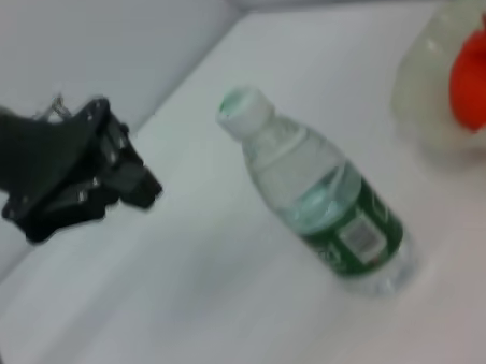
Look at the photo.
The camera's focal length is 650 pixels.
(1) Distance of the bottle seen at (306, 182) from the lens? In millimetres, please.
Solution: Maybe 401 mm.
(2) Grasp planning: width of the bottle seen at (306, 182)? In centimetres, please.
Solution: Maybe 5.6 cm.
